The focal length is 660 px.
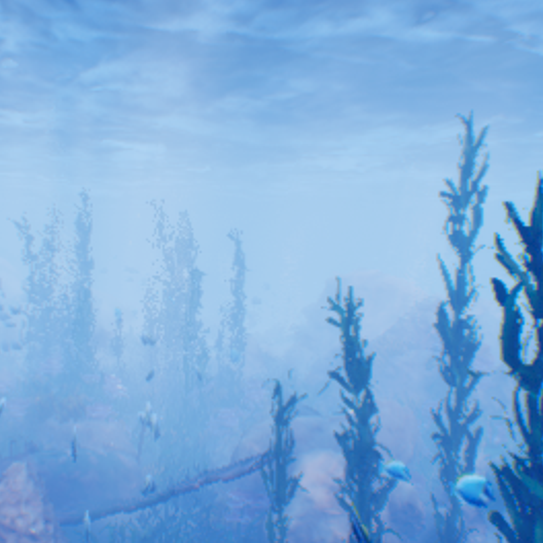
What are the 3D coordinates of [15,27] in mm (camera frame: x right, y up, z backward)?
(-7369, 6975, -17906)

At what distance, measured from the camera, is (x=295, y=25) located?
18.6 metres

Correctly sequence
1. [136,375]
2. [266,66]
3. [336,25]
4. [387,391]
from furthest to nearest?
[136,375] → [387,391] → [266,66] → [336,25]

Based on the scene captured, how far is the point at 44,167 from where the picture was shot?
48.3 metres

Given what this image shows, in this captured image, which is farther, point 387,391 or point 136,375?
point 136,375

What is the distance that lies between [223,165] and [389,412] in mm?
31256

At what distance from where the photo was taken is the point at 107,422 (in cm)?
1993

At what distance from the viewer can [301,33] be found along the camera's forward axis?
63.2 feet

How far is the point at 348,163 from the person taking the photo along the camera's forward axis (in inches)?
1850

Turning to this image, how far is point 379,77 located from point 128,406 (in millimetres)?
14902

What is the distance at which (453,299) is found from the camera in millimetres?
11529

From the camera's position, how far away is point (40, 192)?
226ft

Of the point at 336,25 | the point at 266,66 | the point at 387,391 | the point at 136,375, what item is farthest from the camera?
the point at 136,375

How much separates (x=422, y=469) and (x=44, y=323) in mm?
16524

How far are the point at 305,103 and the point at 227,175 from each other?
26.3 m

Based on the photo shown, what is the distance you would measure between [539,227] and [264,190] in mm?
60616

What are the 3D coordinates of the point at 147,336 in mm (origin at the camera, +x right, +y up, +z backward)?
(-3207, -1613, -16222)

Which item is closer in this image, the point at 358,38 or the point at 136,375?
the point at 358,38

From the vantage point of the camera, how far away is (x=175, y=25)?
59.8ft

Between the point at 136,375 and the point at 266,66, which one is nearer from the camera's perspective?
the point at 266,66

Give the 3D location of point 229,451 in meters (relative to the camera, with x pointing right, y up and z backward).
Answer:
(-1.41, -5.43, -19.93)

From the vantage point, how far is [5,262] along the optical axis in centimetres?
4854

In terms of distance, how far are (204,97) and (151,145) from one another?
40.7 ft
